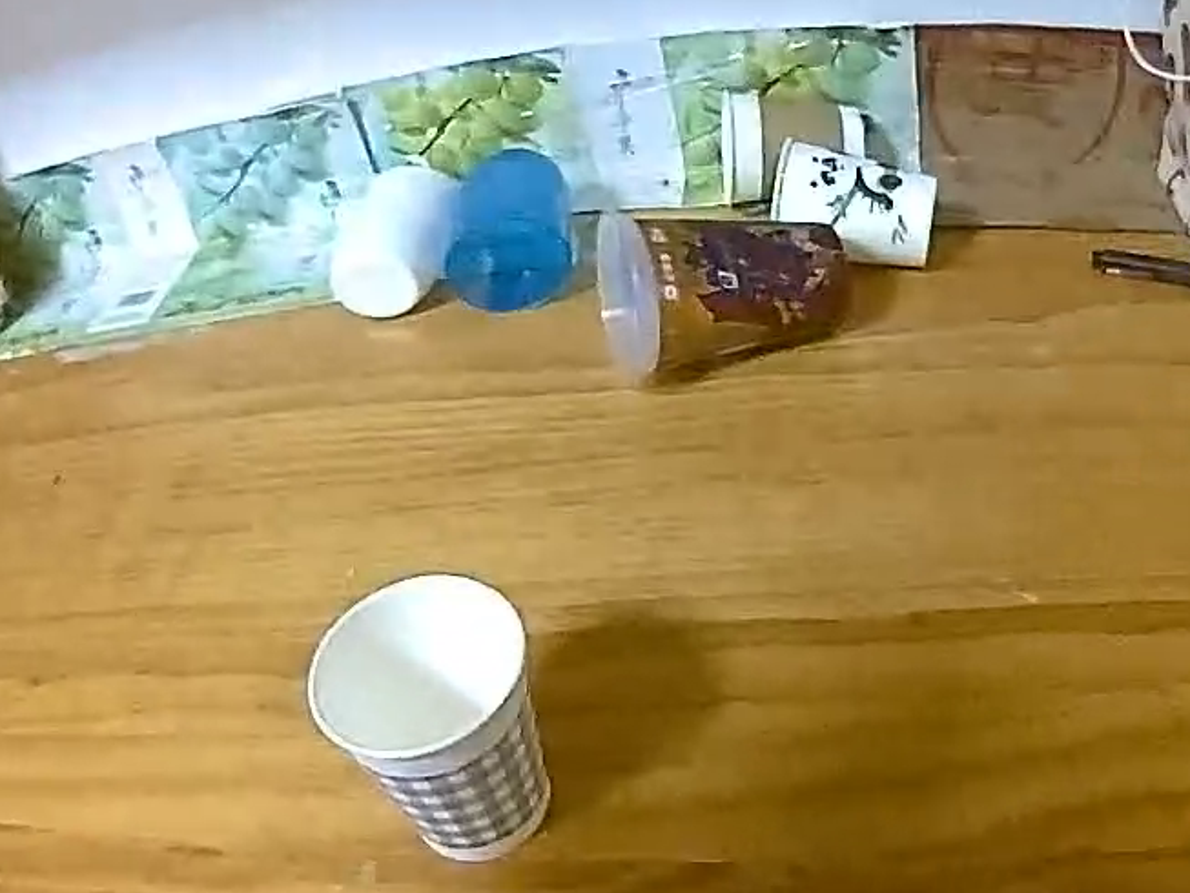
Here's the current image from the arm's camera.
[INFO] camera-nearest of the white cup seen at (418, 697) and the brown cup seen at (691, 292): white cup
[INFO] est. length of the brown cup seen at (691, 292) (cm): 12.7
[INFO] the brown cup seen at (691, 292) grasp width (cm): 6.9
